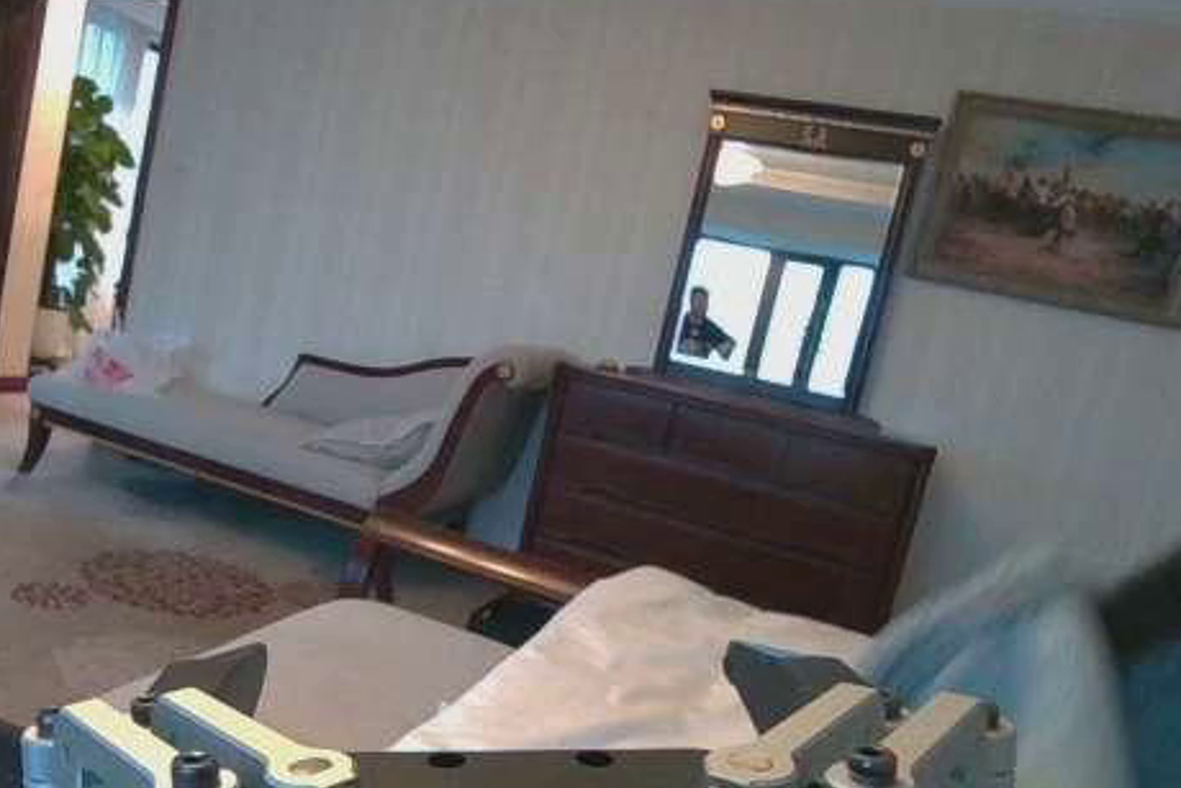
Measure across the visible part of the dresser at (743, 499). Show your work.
Actual size ~ 149.8 cm
Endpoints: (541, 457), (910, 535)
Size in pixels = sqrt((910 - 541)**2 + (535 - 457)**2) = 377 px
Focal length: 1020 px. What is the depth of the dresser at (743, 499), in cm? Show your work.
Distance = focal length * actual size / size in pixels = 1020 * 149.8 / 377 = 405.3 cm
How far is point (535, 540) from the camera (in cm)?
442.3
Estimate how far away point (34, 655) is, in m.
3.067
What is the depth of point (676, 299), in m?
4.723
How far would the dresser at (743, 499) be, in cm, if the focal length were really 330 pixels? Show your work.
Distance = focal length * actual size / size in pixels = 330 * 149.8 / 377 = 131.1 cm
